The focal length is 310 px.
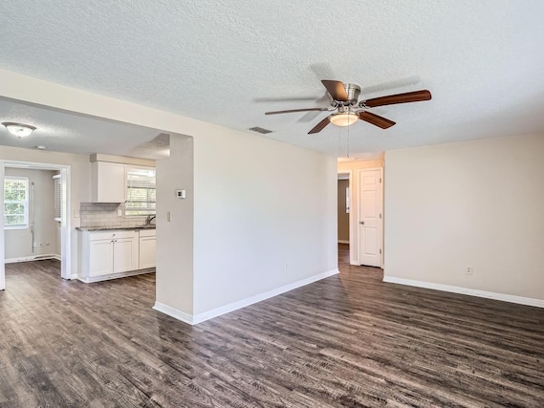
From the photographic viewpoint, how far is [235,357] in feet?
9.00

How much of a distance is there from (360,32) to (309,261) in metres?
4.10

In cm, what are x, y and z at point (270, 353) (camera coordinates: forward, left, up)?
(281, 1, -137)

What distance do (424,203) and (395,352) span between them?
9.56 feet

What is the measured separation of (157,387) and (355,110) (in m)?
2.71

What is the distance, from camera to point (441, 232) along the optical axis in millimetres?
4775

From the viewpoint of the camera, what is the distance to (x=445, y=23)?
164 cm

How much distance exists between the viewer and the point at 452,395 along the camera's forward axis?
213 cm

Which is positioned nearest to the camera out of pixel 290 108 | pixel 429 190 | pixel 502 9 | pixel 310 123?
pixel 502 9

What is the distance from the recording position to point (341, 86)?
208 cm

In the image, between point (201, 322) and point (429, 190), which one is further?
point (429, 190)

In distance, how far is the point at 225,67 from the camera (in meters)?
2.20

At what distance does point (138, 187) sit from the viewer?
255 inches

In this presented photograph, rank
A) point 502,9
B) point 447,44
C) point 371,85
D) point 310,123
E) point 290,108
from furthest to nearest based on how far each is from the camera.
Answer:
point 310,123
point 290,108
point 371,85
point 447,44
point 502,9

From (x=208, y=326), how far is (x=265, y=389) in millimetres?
1362

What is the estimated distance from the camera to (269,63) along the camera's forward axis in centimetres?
212

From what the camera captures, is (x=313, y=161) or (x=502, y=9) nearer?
(x=502, y=9)

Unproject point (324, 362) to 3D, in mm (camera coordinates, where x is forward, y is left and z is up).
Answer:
(2610, -453, -1360)

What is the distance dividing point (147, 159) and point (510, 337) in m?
6.43

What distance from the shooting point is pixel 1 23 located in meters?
1.71

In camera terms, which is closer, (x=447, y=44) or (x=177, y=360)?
(x=447, y=44)

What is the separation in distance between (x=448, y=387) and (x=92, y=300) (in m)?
4.49

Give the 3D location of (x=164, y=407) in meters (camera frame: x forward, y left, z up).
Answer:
(2.09, 0.72, -1.37)
